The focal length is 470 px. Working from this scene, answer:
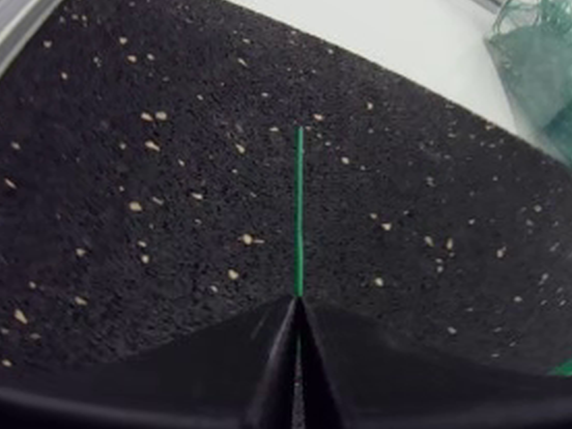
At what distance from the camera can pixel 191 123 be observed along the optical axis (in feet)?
0.846

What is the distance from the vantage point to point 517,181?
1.234 feet

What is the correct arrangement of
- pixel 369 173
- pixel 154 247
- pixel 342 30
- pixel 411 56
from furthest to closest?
pixel 411 56, pixel 342 30, pixel 369 173, pixel 154 247

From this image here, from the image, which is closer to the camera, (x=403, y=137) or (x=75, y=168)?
(x=75, y=168)

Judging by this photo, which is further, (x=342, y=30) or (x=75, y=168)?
(x=342, y=30)

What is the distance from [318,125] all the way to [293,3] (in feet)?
0.552

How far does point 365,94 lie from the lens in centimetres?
34.5

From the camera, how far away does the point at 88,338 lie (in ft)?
0.574

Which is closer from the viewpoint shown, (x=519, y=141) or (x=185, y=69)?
(x=185, y=69)

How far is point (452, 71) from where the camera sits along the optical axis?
0.462 meters

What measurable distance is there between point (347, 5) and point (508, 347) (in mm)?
355

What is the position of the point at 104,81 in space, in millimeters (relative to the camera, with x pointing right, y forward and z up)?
(-104, 247, 74)

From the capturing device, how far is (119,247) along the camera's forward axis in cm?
20.2

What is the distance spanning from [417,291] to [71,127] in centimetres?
21.0

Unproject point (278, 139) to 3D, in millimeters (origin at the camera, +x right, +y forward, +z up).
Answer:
(-4, 279, 44)

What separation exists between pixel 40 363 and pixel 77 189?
8.4cm

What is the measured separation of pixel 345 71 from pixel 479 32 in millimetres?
349

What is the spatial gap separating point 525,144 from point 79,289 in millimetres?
414

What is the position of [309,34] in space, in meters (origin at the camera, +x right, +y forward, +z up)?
(0.018, 0.356, 0.143)

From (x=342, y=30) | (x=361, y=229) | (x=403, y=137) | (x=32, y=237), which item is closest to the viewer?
(x=32, y=237)

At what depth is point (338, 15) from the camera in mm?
423

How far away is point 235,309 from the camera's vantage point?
0.210 meters

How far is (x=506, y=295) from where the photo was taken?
29.4 centimetres
